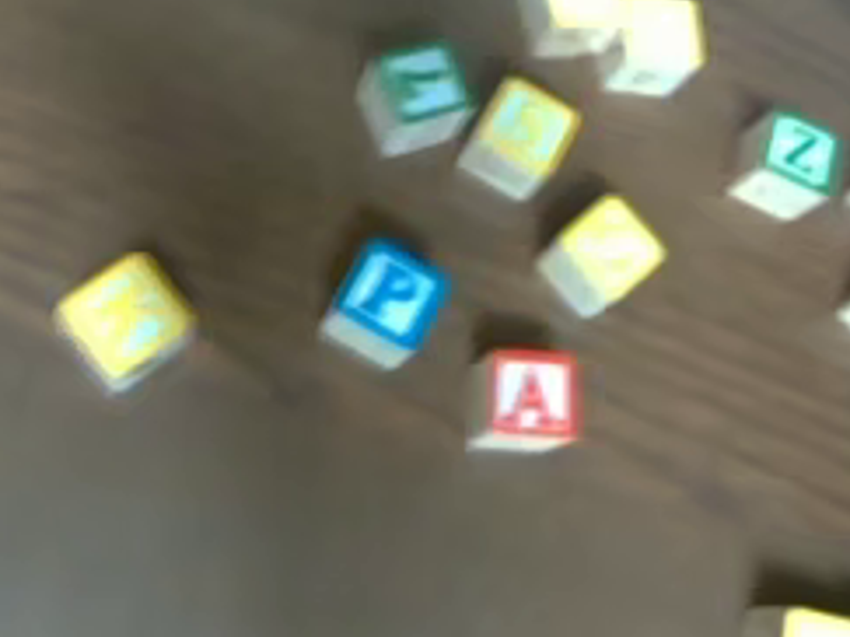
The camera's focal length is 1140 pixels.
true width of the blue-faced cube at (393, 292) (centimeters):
3.3
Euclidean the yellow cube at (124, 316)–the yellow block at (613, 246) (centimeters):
17.2
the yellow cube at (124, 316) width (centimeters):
3.5
